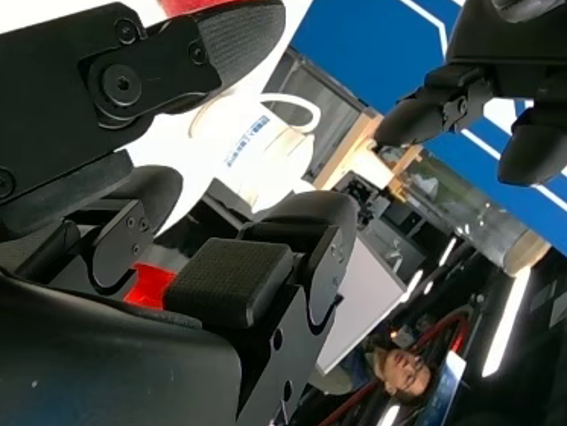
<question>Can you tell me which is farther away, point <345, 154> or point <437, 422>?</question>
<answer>point <437, 422></answer>
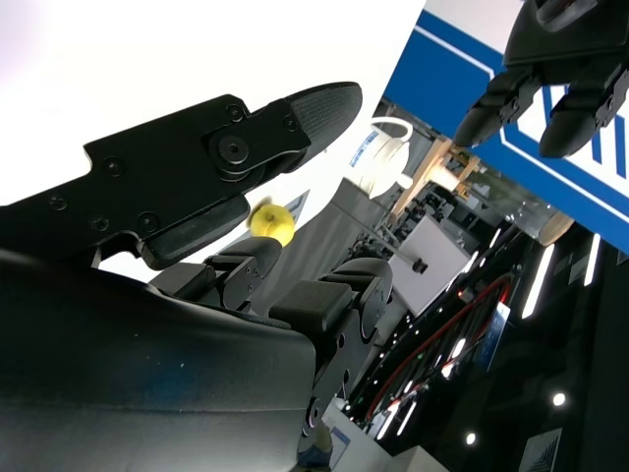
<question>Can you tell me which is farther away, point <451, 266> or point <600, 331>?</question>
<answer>point <600, 331></answer>
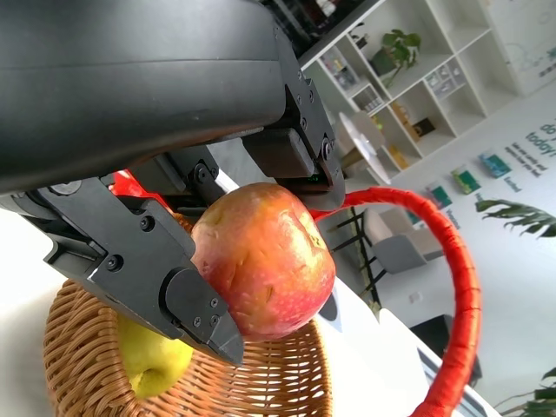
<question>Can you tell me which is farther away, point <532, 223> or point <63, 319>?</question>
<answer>point <532, 223></answer>
